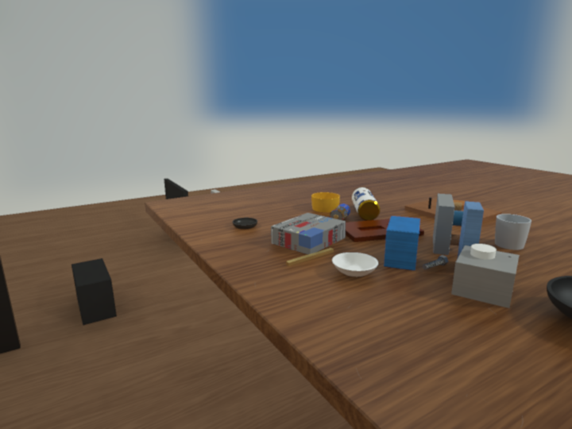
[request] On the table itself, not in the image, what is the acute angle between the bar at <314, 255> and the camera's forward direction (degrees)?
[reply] 53
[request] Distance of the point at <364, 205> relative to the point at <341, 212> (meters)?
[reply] 0.061
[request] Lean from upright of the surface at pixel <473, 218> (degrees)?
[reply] 0
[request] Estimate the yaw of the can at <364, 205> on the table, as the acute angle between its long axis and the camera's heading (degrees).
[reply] 3
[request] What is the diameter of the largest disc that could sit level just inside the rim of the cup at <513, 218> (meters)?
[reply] 0.056
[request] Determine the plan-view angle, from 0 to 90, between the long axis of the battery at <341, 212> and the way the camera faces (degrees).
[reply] 25
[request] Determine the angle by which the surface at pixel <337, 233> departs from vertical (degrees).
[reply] 0
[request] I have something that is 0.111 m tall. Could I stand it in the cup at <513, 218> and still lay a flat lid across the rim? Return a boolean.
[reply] false
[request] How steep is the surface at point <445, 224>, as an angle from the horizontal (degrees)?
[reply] 90
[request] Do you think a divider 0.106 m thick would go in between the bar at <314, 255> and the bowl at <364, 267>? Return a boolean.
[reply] false
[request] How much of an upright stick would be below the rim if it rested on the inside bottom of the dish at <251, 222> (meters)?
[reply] 0.009
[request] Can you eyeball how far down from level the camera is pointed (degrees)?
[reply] 17
